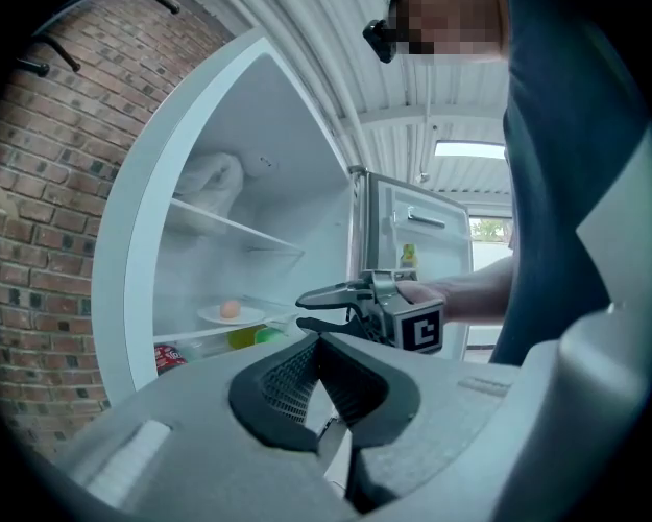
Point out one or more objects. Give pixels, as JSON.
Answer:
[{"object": "dark garment", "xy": [575, 199]}]

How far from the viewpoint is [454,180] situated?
79.76 inches

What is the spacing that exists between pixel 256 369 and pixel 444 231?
24.67 inches

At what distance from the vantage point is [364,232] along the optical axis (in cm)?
44.2

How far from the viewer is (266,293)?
1.800ft

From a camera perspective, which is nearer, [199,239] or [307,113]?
[307,113]

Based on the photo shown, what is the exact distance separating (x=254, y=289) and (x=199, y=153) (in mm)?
482

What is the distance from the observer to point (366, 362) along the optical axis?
0.228ft

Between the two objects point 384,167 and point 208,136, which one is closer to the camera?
point 208,136

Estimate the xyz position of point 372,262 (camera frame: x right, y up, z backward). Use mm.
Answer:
(130, -5, -425)

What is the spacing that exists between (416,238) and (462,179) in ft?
9.128

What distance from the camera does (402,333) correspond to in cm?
13.9

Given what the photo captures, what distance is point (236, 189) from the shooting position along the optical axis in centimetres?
35.6

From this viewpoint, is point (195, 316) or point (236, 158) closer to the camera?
point (236, 158)

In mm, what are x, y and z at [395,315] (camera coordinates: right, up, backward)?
(66, -52, -138)

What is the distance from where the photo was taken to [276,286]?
53.5 cm

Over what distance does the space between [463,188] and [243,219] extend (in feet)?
11.134

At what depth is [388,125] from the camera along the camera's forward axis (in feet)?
4.124
